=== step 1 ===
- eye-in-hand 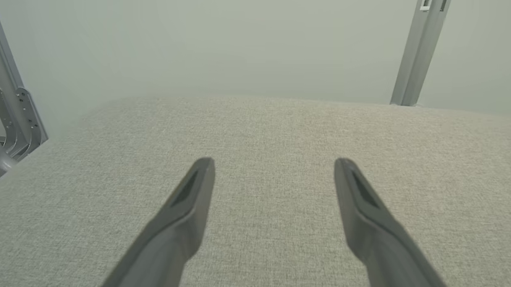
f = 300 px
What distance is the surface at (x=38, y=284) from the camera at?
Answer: 20.3 cm.
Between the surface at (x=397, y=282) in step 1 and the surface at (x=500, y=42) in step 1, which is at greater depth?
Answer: The surface at (x=500, y=42) in step 1.
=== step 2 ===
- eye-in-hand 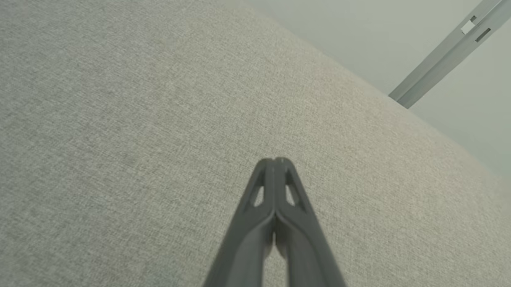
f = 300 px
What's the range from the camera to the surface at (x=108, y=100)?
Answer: 19.8 cm.
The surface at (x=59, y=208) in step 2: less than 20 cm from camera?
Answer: Yes.
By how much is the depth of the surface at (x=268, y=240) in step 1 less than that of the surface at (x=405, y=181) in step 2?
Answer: 6.0 cm.
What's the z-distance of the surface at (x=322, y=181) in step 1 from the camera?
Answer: 28.5 cm.
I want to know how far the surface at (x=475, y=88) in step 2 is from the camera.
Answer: 71.2 cm.
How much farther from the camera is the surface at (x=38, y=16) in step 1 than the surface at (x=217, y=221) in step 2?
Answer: 53.3 cm.
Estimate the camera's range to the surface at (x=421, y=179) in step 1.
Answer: 28.5 cm.
